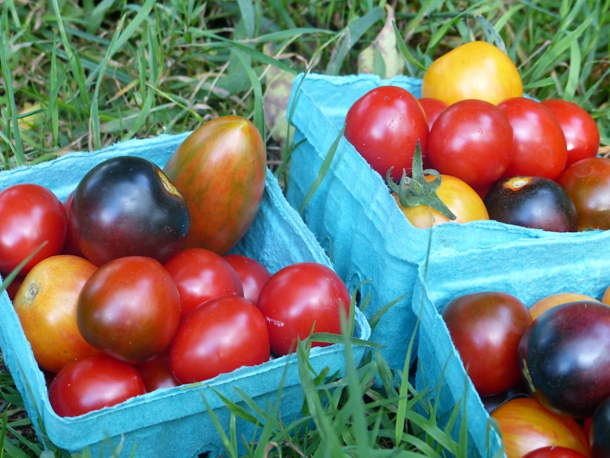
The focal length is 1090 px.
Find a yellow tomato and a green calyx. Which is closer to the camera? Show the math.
Yellow tomato: pixel (473, 75), depth ≈ 41.9 cm
Green calyx: pixel (419, 187), depth ≈ 36.1 cm
Depths: 36.1 < 41.9
Closer to the camera: green calyx
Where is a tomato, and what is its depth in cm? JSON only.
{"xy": [220, 180], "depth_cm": 37.1}
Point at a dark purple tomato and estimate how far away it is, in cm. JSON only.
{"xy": [127, 212], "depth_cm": 34.2}
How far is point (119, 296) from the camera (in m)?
0.323
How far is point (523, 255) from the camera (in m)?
0.359
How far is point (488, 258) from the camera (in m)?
0.356
